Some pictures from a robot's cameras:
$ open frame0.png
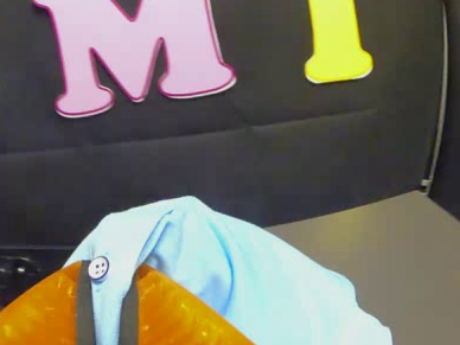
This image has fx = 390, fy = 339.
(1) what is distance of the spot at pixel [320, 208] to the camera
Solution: 0.918 meters
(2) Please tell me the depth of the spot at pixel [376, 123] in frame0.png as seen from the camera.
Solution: 0.868 meters
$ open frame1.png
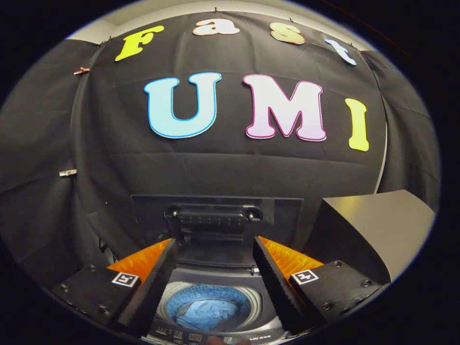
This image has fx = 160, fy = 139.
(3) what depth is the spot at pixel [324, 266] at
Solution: 0.068 meters
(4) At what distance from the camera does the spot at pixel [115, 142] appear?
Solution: 0.577 meters
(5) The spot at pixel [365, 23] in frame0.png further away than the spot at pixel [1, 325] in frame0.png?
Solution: yes
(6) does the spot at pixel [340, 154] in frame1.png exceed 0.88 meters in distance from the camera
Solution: no
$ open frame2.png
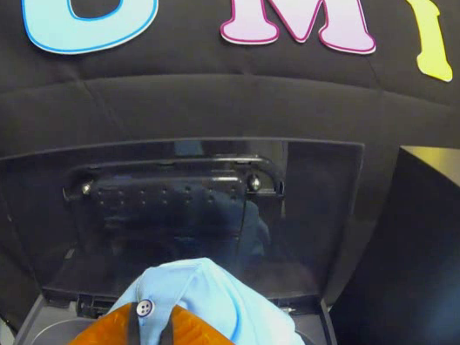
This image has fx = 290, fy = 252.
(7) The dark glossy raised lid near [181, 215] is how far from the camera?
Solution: 0.244 meters
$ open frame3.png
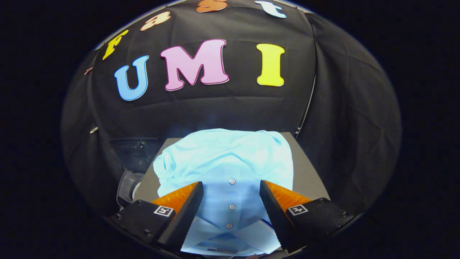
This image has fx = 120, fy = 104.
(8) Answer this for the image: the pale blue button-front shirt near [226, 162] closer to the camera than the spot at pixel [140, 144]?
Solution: yes
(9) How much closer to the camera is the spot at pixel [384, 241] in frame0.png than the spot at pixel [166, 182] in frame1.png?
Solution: 0.225 meters
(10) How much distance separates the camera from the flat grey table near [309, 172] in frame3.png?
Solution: 0.188 meters
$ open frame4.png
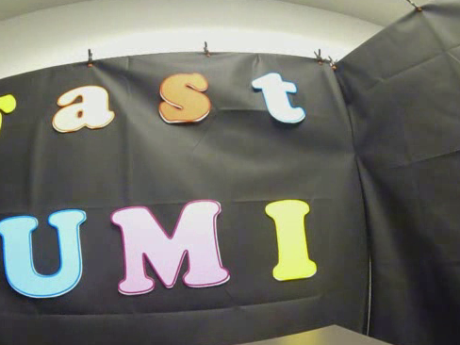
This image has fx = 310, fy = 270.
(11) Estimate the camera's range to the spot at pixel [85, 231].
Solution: 0.906 meters
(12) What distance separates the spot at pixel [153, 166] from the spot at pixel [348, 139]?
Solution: 0.807 meters
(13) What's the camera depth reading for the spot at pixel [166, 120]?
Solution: 1.150 meters
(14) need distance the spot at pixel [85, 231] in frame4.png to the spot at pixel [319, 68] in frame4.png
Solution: 1.332 meters
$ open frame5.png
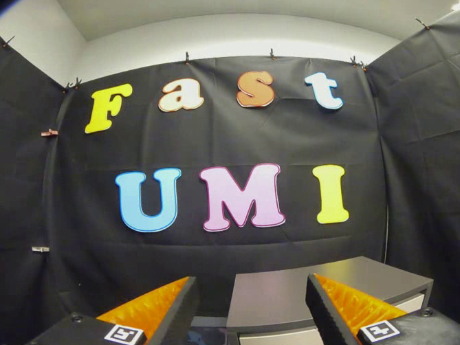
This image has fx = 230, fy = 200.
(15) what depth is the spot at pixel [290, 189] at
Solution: 0.994 meters
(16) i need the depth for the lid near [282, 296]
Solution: 0.373 meters
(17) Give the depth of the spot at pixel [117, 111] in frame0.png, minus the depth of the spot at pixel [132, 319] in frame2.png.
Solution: 0.626 meters
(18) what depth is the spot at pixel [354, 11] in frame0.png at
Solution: 0.756 meters
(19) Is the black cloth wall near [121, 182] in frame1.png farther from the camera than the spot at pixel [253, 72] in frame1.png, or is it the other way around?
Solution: the black cloth wall near [121, 182] in frame1.png
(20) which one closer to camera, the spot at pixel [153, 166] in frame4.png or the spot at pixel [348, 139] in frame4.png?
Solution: the spot at pixel [153, 166] in frame4.png
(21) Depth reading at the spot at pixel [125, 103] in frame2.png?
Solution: 0.515 meters
